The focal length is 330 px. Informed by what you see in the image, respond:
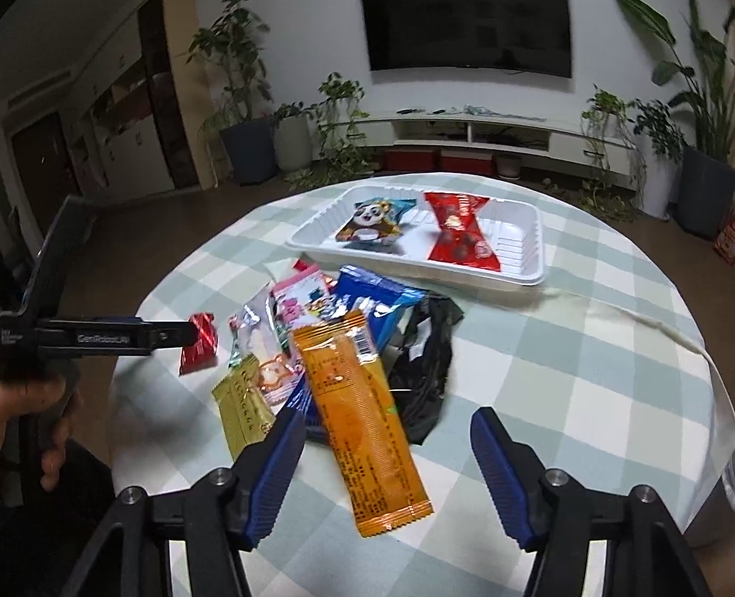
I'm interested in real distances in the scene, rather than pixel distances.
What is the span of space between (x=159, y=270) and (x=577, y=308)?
6.420 ft

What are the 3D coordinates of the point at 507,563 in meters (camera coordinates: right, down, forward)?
(0.072, 0.136, 0.118)

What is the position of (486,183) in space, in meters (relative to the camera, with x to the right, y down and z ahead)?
(0.206, -0.206, 0.532)

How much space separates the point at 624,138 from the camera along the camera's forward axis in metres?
1.30

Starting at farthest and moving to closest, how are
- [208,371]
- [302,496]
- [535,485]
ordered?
1. [208,371]
2. [302,496]
3. [535,485]

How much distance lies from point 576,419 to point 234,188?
2.90 m

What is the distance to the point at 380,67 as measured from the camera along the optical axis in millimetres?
1855

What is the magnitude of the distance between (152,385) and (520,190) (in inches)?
23.42

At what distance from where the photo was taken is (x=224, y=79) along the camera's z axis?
2.25m

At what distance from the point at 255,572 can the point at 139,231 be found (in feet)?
9.79

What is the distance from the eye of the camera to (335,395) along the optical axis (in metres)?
0.17

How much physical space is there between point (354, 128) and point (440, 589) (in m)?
2.20

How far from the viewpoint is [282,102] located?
2.23 m

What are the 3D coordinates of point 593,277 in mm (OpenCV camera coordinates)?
(244, -28, 298)

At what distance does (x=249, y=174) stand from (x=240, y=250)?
90.84 inches

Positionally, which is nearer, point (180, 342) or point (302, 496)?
point (302, 496)

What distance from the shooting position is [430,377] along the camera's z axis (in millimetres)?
192

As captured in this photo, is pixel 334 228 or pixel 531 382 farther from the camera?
pixel 334 228

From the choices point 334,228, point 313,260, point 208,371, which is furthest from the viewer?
point 334,228

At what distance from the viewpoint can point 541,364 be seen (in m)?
0.22

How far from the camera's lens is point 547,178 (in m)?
1.79

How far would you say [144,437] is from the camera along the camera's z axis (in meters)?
0.21

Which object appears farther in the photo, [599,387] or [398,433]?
[599,387]
